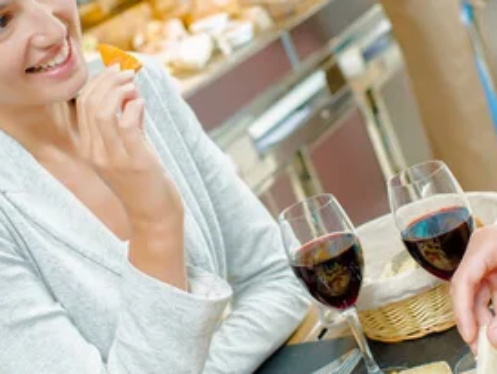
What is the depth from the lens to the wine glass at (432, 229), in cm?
121.4
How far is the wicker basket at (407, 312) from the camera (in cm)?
128.7
